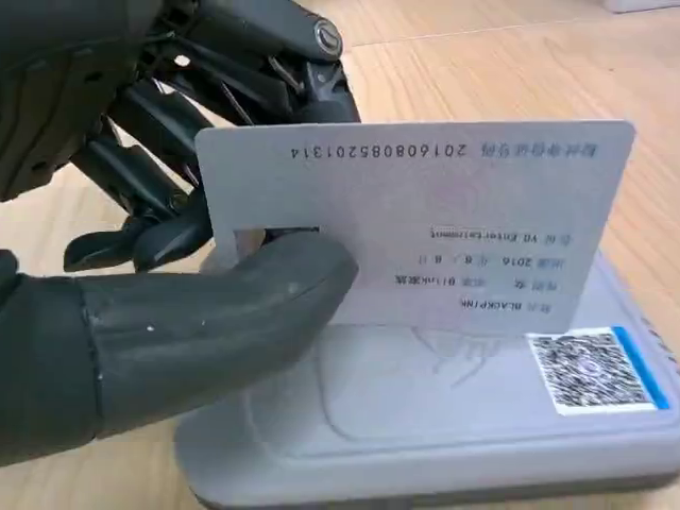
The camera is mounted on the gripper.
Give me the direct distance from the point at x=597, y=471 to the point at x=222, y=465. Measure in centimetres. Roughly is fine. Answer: 8cm
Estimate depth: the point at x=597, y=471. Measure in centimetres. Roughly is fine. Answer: 10cm
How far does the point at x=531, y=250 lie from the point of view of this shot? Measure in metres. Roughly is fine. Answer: 0.11m
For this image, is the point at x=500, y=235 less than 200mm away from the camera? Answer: Yes
